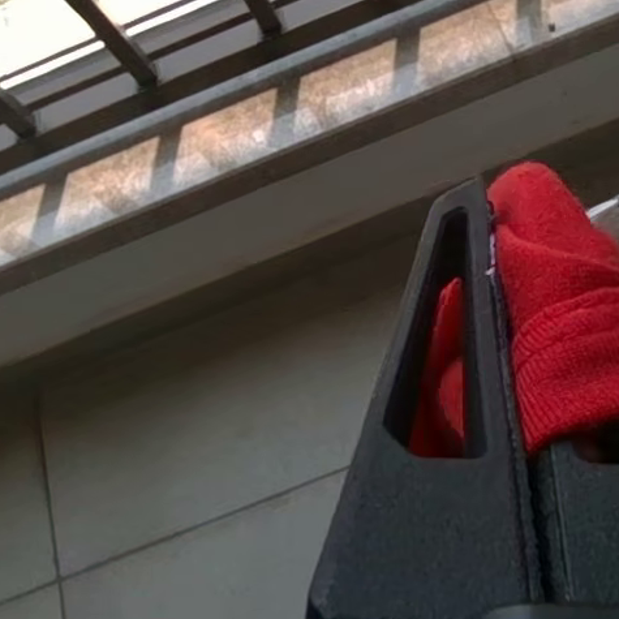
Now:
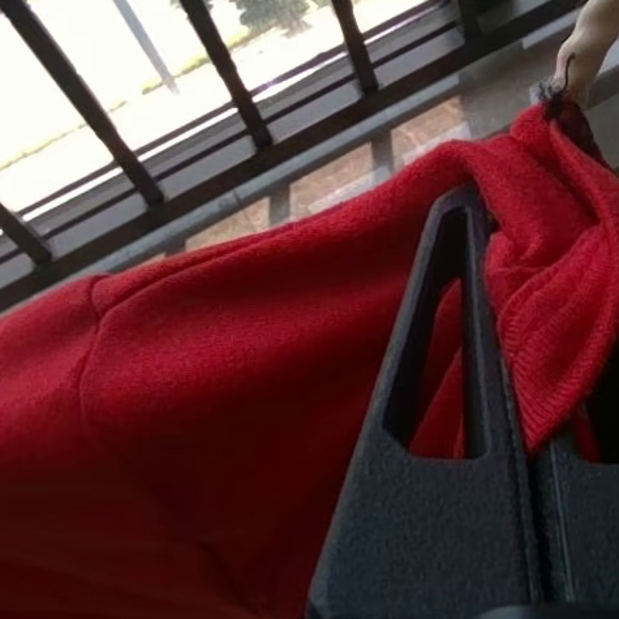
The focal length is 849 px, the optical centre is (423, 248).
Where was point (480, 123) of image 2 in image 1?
out of view
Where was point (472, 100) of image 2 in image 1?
out of view
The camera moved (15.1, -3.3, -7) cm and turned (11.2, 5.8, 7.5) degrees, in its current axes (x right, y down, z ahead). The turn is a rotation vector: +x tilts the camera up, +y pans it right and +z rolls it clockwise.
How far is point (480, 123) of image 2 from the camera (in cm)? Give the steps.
Same point in image 1: out of view, so can't triangulate
Estimated depth ~ 92.9 cm
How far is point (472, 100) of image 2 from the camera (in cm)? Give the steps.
Same point in image 1: out of view, so can't triangulate
Estimated depth ~ 95.4 cm
